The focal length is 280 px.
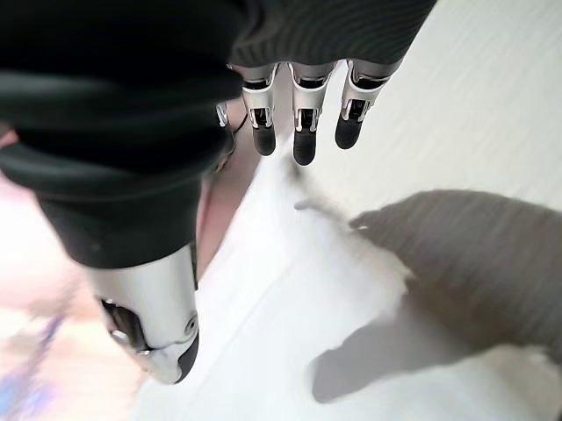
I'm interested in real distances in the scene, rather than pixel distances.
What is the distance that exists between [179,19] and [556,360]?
0.21 metres

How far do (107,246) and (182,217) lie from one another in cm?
1.8

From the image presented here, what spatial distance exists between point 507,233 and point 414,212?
49mm

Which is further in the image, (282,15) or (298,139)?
(298,139)

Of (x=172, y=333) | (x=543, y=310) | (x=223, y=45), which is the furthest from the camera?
(x=543, y=310)

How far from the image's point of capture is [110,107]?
0.164ft

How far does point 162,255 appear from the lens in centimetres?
7.3

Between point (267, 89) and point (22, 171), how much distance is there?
0.12 metres

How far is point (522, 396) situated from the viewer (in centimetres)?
13.8

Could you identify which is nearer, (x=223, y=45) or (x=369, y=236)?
(x=223, y=45)

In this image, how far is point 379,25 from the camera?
0.234 feet

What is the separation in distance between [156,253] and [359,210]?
0.16 metres

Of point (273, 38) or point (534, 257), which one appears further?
point (534, 257)

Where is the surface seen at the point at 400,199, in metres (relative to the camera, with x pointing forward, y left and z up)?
(0.186, -0.089, 0.016)

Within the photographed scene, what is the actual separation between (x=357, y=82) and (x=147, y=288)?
0.12 meters

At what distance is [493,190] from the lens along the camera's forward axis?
0.16m

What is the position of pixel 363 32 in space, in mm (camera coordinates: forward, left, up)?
(72, -25, 49)

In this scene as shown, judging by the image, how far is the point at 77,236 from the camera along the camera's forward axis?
6.5 centimetres

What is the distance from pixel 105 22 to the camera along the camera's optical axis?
0.154ft

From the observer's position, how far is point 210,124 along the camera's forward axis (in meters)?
0.07

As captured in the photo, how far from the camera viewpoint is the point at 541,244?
14.8 cm

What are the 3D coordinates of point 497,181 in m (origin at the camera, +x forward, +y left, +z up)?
(0.162, -0.134, 0.025)

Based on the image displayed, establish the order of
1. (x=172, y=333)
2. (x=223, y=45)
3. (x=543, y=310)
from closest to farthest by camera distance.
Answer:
(x=223, y=45) < (x=172, y=333) < (x=543, y=310)
